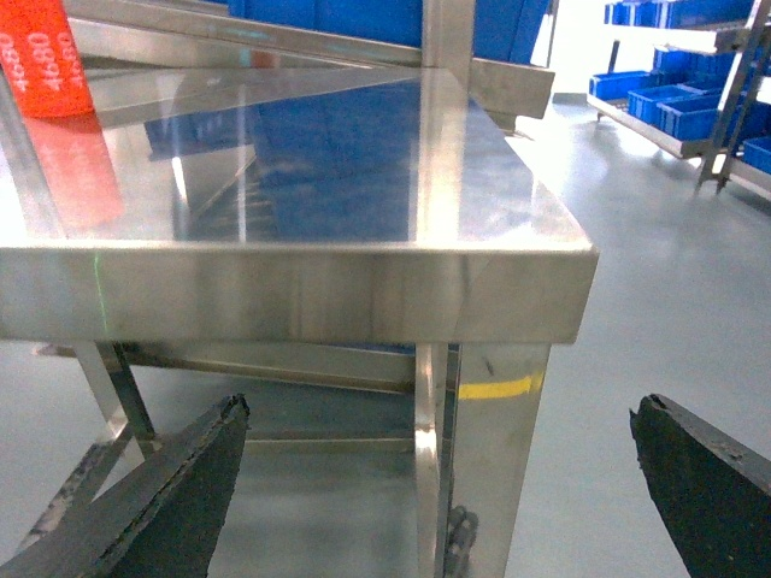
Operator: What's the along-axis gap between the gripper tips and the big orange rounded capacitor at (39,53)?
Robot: Roughly 11.6 inches
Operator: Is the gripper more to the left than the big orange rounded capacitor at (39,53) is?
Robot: No
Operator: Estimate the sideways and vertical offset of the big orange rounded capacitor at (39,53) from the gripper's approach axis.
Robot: Left by 10.3 inches, then up by 2.0 inches
